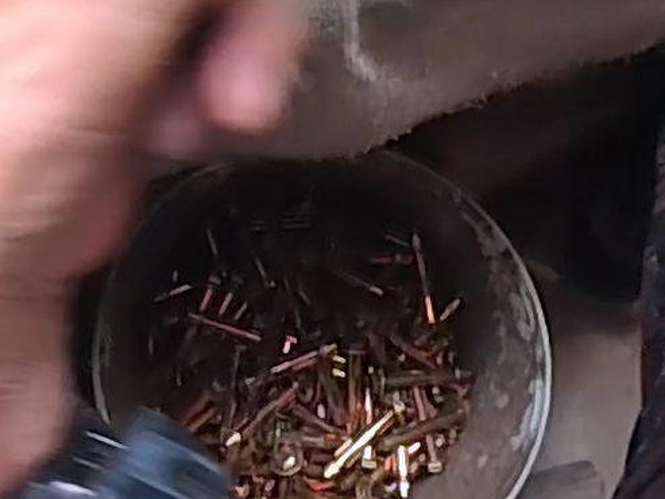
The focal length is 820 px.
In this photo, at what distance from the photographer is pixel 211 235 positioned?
1.885ft

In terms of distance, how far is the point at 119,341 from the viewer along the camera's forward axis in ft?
1.687

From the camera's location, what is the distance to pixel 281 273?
56.7 cm

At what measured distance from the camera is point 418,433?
0.570 meters

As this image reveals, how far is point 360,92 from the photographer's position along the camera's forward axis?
0.257 m

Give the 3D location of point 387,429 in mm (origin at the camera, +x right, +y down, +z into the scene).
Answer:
(27, 117, 558)

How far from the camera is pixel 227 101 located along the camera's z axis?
14.9cm

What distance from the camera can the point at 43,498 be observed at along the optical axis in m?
0.181

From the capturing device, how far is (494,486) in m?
0.492

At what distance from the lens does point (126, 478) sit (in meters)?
0.180
